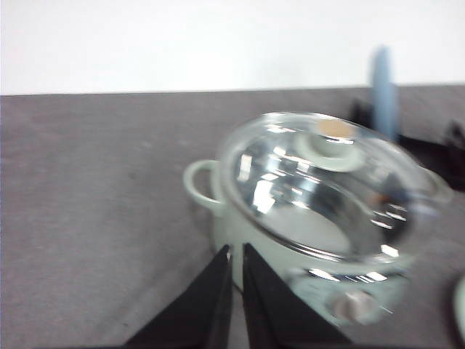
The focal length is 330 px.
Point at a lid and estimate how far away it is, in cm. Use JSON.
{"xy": [336, 193], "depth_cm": 47.9}
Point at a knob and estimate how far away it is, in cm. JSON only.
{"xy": [351, 305], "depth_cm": 30.6}
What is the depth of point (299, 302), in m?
0.09
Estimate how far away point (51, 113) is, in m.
0.67
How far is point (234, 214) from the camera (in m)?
0.33
